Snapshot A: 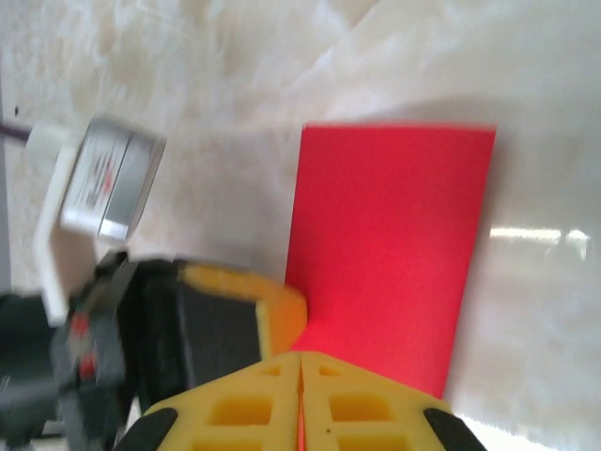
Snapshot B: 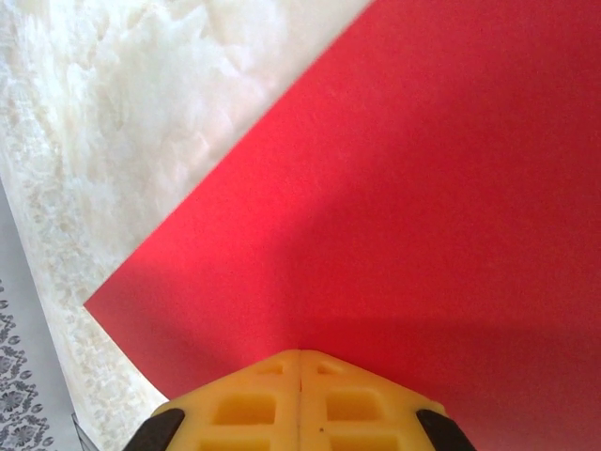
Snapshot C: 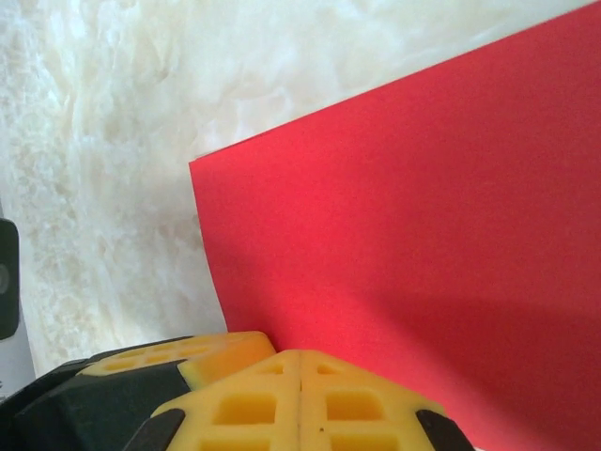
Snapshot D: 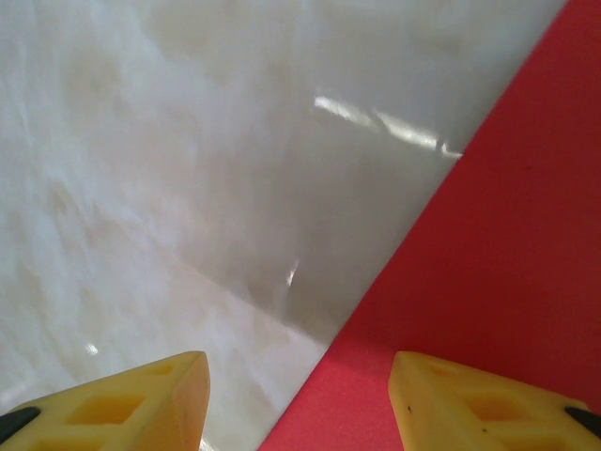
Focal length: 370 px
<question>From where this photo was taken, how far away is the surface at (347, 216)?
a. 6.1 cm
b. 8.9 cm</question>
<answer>b</answer>
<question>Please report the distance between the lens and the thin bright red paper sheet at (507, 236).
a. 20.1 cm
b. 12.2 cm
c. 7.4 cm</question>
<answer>c</answer>
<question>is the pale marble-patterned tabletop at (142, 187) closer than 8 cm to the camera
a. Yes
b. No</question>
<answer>b</answer>
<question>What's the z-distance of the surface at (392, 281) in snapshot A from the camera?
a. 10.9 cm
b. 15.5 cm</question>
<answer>b</answer>
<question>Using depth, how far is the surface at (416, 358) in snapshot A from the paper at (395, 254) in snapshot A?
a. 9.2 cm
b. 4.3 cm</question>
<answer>b</answer>
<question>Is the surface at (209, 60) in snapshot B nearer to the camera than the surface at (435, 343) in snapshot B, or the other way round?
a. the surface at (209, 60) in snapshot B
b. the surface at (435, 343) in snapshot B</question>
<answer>b</answer>
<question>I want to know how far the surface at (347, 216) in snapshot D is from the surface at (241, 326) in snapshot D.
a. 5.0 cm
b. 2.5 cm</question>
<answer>a</answer>
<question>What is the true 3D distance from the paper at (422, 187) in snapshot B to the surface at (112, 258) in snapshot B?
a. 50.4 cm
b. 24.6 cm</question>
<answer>b</answer>
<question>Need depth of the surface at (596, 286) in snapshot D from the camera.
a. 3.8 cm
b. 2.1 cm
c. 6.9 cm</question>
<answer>c</answer>
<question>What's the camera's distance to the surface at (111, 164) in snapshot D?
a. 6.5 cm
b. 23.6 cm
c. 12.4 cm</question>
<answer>c</answer>
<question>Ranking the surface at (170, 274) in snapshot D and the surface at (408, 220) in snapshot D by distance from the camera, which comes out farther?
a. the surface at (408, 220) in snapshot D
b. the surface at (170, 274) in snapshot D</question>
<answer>b</answer>
